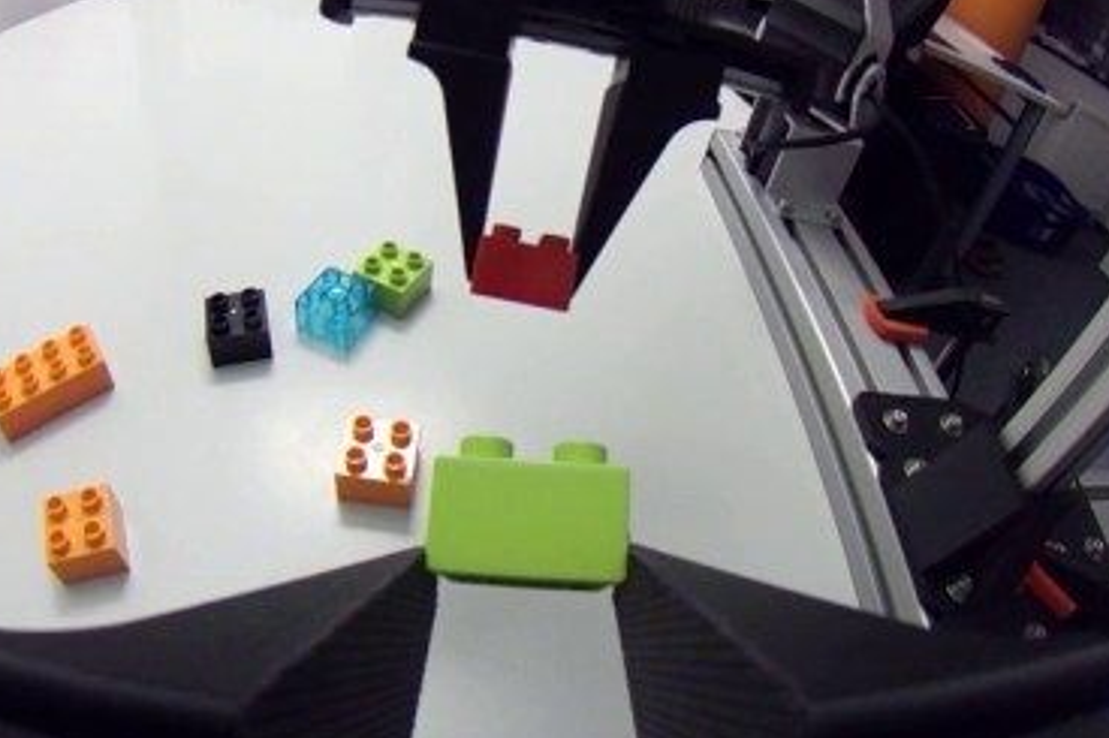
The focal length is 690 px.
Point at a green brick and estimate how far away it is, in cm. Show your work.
Location: (528, 516)
Edge pixels: (426, 505), (627, 521)
Size in the image = sqrt((627 - 426)^2 + (521 - 505)^2) = 202 px
True size: about 3.3 cm
Depth = focal length * true size / size in the image = 690 * 3.3 / 202 = 11.3 cm
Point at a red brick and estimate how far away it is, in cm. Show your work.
Location: (525, 263)
Edge pixels: (478, 257), (573, 276)
Size in the image = sqrt((573 - 478)^2 + (276 - 257)^2) = 97 px
True size: about 3.0 cm
Depth = focal length * true size / size in the image = 690 * 3.0 / 97 = 21.3 cm
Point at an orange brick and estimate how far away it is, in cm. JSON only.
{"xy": [378, 456], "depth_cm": 27.1}
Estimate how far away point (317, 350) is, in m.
0.327
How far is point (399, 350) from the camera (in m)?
0.336
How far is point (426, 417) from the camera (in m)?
0.311
